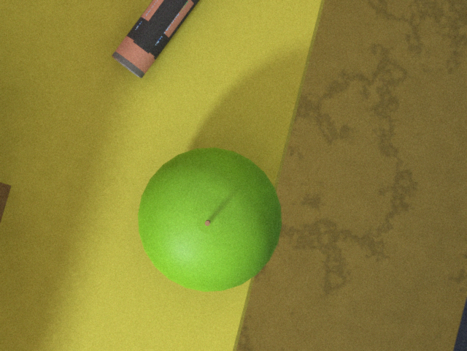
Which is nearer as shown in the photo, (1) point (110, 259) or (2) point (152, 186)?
(2) point (152, 186)

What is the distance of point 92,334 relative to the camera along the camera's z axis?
19.02 inches

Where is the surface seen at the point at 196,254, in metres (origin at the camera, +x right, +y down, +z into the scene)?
(-0.018, 0.039, 0.416)

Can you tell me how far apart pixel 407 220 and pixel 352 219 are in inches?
3.19

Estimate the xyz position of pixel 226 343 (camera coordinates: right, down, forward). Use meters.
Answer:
(-0.004, 0.097, 0.483)

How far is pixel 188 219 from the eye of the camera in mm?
414

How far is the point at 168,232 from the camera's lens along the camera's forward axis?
41.8 cm

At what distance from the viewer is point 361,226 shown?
1222 millimetres

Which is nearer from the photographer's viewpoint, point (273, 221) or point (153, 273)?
point (273, 221)

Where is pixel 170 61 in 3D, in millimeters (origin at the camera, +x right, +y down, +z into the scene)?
(-36, -66, 484)

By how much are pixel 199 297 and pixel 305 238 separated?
75.0 cm

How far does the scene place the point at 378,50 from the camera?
1.224 meters

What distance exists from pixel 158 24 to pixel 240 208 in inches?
4.69

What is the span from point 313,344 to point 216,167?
84.6cm

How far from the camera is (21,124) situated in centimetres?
48.4

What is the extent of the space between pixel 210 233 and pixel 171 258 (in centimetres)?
2.5

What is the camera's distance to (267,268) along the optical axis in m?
1.222

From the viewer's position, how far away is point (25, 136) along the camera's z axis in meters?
0.484

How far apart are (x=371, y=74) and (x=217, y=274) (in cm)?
85.2

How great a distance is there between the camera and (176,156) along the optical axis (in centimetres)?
44.1

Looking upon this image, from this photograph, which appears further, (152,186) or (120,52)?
(120,52)
